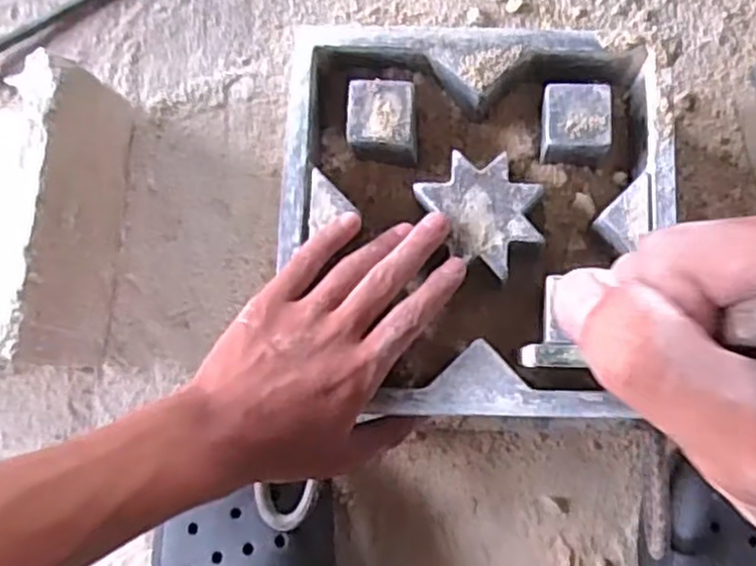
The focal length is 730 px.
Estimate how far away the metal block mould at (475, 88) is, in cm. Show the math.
Opposite edges: (279, 220), (676, 220)
True size ~ 24.5 cm
Size in the image = 676 - 279 = 397 px
Depth = focal length * true size / size in the image = 730 * 24.5 / 397 = 45.1 cm
